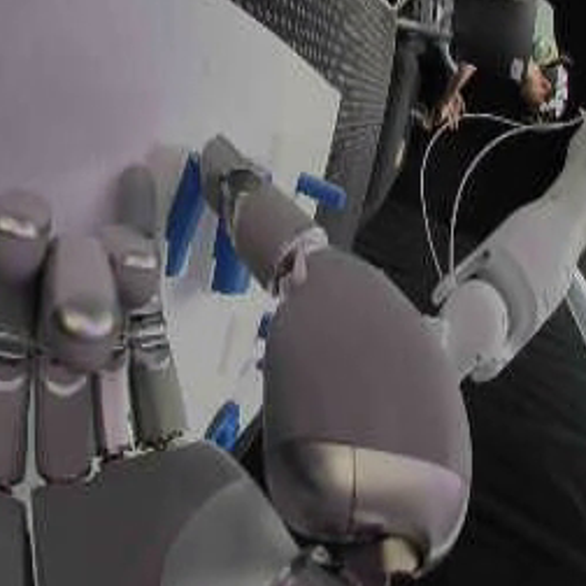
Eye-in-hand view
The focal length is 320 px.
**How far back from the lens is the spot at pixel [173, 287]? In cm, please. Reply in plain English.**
From the lens, the spot at pixel [173, 287] is about 17.1 cm away.

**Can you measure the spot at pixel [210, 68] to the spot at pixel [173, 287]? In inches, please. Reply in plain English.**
The Euclidean distance from the spot at pixel [210, 68] to the spot at pixel [173, 287] measures 4.0 in.

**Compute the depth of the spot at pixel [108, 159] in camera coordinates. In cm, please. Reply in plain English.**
The spot at pixel [108, 159] is at a depth of 10.3 cm.

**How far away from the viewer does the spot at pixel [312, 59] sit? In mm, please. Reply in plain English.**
Measured from the camera, the spot at pixel [312, 59] is 249 mm away.

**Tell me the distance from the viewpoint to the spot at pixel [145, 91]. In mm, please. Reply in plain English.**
The estimated depth of the spot at pixel [145, 91] from the camera is 108 mm.

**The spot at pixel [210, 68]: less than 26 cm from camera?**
yes

